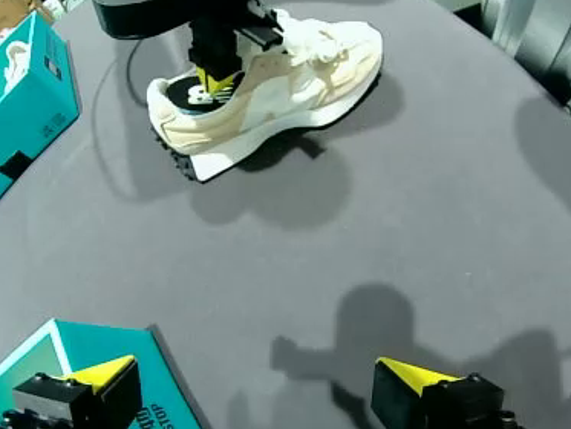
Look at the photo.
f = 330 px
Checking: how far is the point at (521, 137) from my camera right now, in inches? 12.6 inches
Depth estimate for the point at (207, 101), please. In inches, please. 12.1 inches
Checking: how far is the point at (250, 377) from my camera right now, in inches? 11.0 inches
